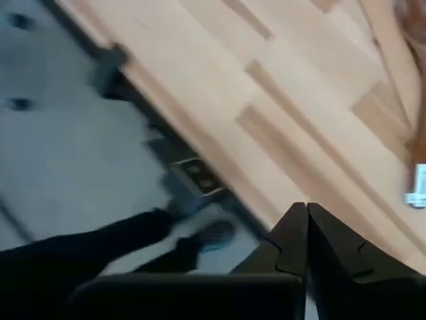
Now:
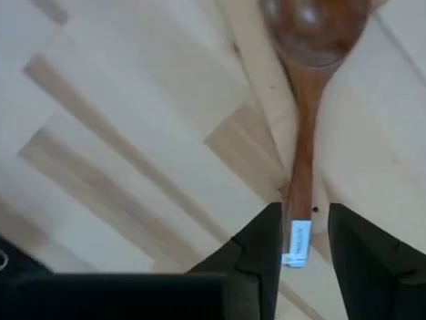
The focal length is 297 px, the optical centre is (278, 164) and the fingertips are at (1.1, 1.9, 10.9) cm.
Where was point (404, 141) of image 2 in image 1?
out of view
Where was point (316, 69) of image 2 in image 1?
out of view
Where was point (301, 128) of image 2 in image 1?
[423, 93]
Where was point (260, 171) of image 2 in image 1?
[392, 132]
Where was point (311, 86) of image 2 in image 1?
out of view
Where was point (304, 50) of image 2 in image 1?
out of view
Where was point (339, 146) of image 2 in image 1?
out of view
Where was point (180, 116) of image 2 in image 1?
[334, 91]
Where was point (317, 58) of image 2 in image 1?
out of view
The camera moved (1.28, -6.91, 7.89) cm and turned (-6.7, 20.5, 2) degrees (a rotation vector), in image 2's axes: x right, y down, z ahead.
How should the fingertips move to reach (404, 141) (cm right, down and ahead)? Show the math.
Match in image 1: out of view, so can't triangulate
Depth ≈ 20.1 cm
Right of the camera = (x − centre x) × depth / focal length = (404 − 278) × 20.1 / 297 = 8.5 cm
Down from the camera = (y − centre y) × depth / focal length = (141 − 164) × 20.1 / 297 = -1.6 cm
From the fingertips = (right, down, depth) − fingertips = (8.5, -1.6, 20.1) − (1.1, 1.9, 10.9) = (7.4, -3.5, 9.2) cm
If I closed now, would that point be between the fingertips? no
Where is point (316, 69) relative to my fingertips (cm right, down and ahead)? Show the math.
Match in image 1: out of view, so can't triangulate
Depth ≈ 17.0 cm
Right of the camera = (x − centre x) × depth / focal length = (316 − 278) × 17.0 / 297 = 2.2 cm
Down from the camera = (y − centre y) × depth / focal length = (69 − 164) × 17.0 / 297 = -5.4 cm
From the fingertips = (right, down, depth) − fingertips = (2.2, -5.4, 17.0) − (1.1, 1.9, 10.9) = (1.1, -7.3, 6.1) cm
If I closed now, would that point be between the fingertips? no
